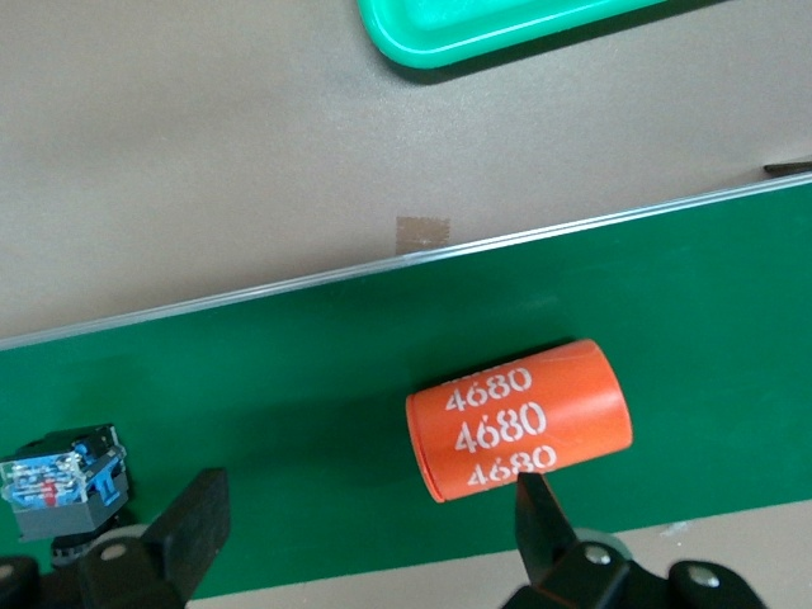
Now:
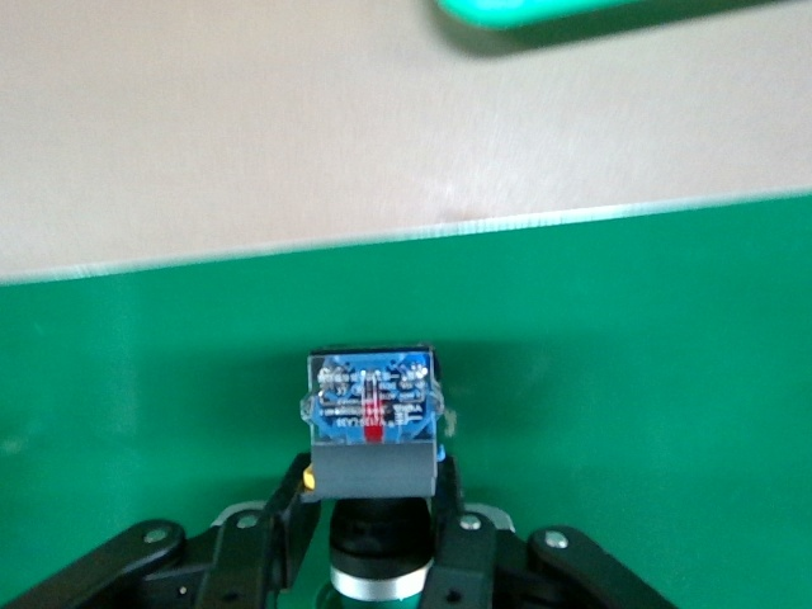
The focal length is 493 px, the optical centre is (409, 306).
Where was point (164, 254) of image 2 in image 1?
[173, 275]
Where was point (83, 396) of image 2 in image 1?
[150, 411]
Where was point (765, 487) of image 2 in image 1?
[637, 415]
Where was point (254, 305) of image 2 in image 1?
[269, 333]
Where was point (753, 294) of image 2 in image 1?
[624, 289]
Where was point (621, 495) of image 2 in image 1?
hidden
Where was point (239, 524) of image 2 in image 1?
on the gripper
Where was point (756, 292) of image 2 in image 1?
[627, 287]
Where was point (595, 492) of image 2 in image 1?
hidden
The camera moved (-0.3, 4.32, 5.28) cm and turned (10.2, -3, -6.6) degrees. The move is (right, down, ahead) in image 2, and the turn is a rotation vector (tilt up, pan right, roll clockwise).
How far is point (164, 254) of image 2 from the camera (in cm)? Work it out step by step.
Same point in image 1: (173, 275)
Lens distortion: small
With the camera's turn undone = (173, 275) rotated by (-10.2, 3, 6.6) degrees = (204, 338)
Disparity in y = 338 - 254 = 84 px
Pixels from centre = 338 - 306 = 32 px
Depth = (focal length * move down - pixels from centre * move ahead) / disparity = (493 * 4.32 - 32 * 5.28) / 84 = (2129.76 - 168.96) / 84 = 1960.8 / 84 = 23.3 cm
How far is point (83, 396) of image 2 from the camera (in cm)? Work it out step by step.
Same point in image 1: (150, 411)
Lens distortion: small
With the camera's turn undone = (150, 411) rotated by (-10.2, 3, 6.6) degrees = (155, 472)
Disparity in y = 472 - 396 = 76 px
Pixels from centre = 472 - 306 = 166 px
Depth = (focal length * move down - pixels from centre * move ahead) / disparity = (493 * 4.32 - 166 * 5.28) / 76 = (2129.76 - 876.48) / 76 = 1253.28 / 76 = 16.5 cm
